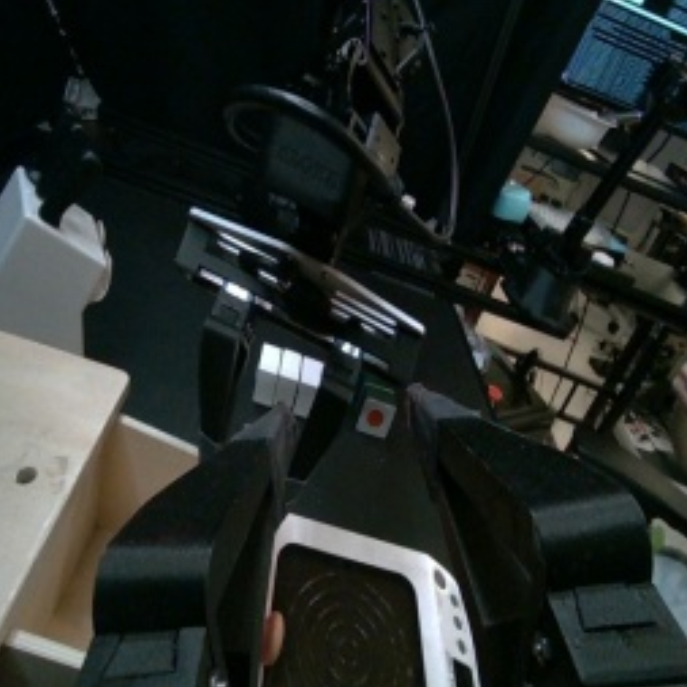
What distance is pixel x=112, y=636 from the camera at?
It's 2.7 inches away.

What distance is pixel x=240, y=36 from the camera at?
It's 26.6 inches away.

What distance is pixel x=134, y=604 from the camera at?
It's 2.7 inches away.

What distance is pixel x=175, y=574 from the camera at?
It's 2.8 inches away.

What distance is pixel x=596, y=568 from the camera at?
It's 2.8 inches away.

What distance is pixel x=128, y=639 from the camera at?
It's 2.7 inches away.

